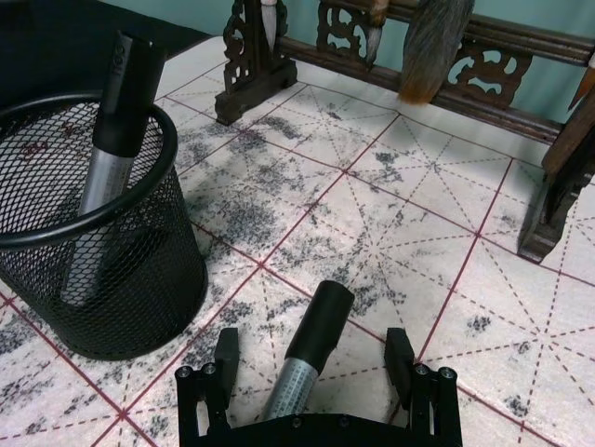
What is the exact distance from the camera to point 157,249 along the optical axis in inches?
5.90

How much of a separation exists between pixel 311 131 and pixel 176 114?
0.404ft

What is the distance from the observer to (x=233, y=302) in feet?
0.66

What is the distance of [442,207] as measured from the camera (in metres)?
0.25

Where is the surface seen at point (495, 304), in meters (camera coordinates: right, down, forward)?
(0.110, 0.045, 0.200)

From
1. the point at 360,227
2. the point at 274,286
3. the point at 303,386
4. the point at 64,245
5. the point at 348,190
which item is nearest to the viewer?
the point at 64,245

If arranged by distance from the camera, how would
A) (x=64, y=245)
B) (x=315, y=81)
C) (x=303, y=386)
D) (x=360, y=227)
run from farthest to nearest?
(x=315, y=81) → (x=360, y=227) → (x=303, y=386) → (x=64, y=245)

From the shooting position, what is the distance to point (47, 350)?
0.18 metres

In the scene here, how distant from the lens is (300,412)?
0.16 m

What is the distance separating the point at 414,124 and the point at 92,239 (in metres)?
0.27

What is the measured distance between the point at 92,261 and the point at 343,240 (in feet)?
0.47

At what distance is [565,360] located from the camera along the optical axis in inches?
7.07

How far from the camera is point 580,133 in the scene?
20.4 cm

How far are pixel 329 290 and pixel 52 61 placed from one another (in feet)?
1.31

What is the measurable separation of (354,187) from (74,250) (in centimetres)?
18.6

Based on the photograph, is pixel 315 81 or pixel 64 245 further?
pixel 315 81

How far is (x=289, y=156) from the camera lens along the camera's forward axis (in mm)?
283

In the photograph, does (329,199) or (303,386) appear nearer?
(303,386)

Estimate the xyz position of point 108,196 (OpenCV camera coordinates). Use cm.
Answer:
(-7.6, -1.1, 14.9)

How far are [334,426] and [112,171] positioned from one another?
0.398 feet

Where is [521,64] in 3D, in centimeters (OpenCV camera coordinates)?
(12.9, -9.0, 20.7)

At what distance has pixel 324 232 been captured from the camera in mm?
233

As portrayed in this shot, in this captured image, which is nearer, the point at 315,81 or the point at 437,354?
the point at 437,354
